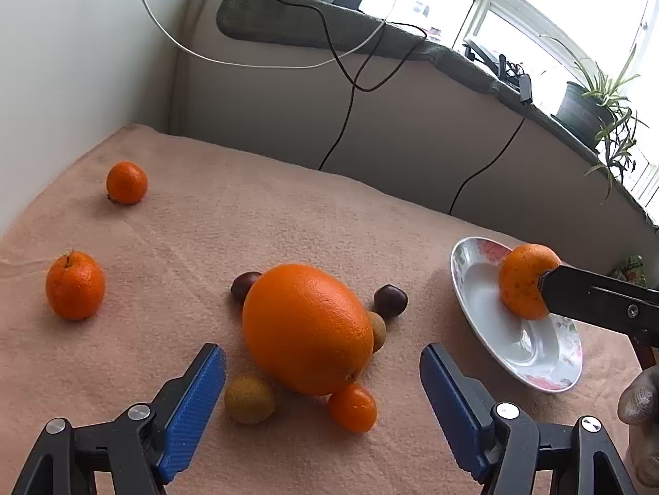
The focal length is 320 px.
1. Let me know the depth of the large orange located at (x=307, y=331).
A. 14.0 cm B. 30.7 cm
A
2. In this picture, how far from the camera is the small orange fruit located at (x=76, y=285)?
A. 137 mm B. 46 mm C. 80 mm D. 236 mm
A
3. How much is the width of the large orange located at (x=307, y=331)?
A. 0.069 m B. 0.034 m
A
